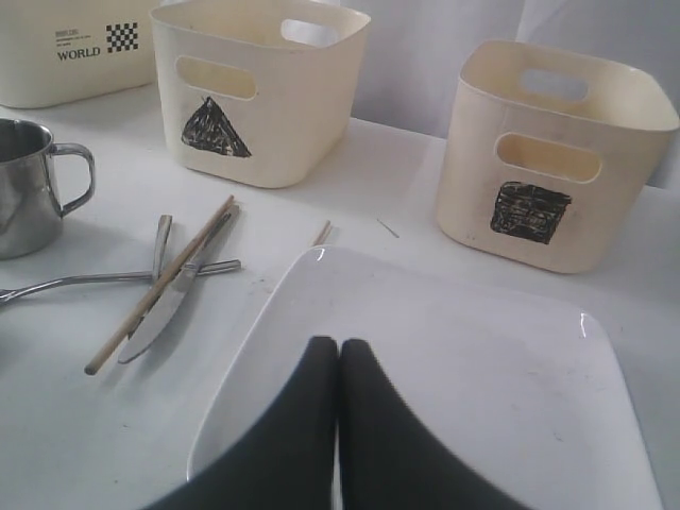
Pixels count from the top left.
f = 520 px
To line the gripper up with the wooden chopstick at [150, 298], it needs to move 0.129 metres left.
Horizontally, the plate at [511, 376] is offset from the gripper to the right.
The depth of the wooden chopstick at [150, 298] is 0.368 metres.
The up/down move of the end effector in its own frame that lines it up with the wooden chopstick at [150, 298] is 0.099 metres down.
